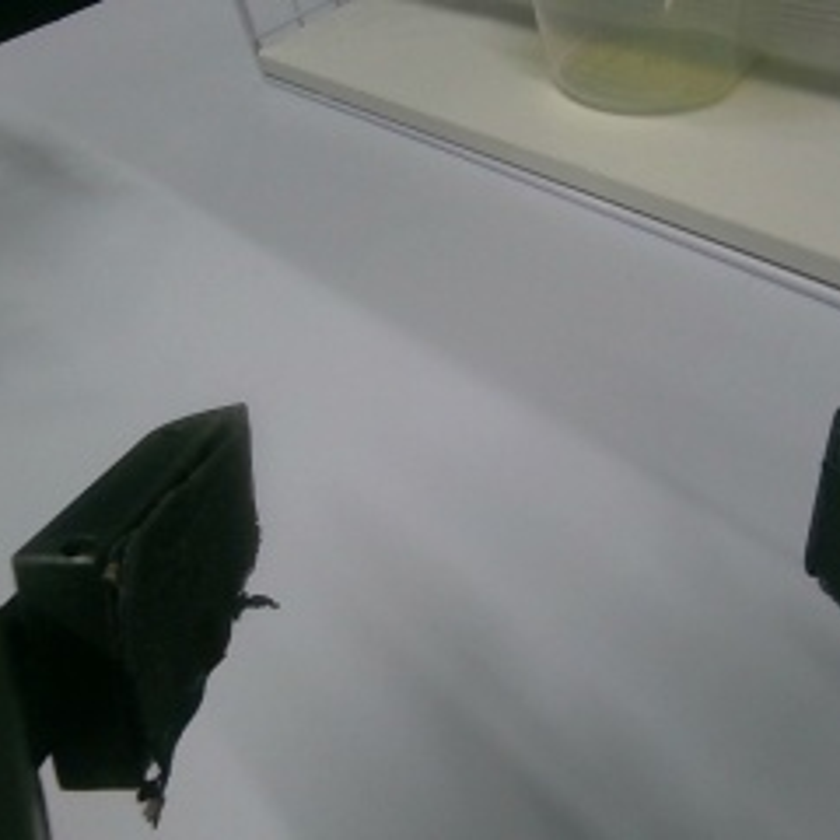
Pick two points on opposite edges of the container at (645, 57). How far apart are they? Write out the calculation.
Physical size: about 7.1 cm
Edges: (547, 56), (750, 56)
Apparent size = 750 - 547 = 203 px
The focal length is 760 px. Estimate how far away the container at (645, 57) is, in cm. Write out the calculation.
Depth = focal length * physical size / apparent size = 760 * 7.1 / 203 = 26.6 cm
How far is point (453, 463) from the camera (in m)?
0.200
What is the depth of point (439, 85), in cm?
31.1
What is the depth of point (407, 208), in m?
0.282
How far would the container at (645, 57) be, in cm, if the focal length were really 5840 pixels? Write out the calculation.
Depth = focal length * physical size / apparent size = 5840 * 7.1 / 203 = 204.3 cm
